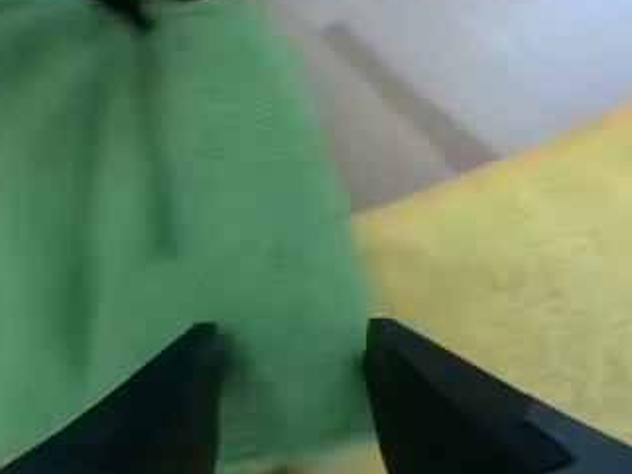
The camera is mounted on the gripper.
To push the green cloth at (63, 195) off the farther of the photo's left and right edges, which side of it do I poke, left or right?
Answer:
left
If a hand at the photo's centre reaches for the green cloth at (63, 195), does it go right or left?
Answer:
left
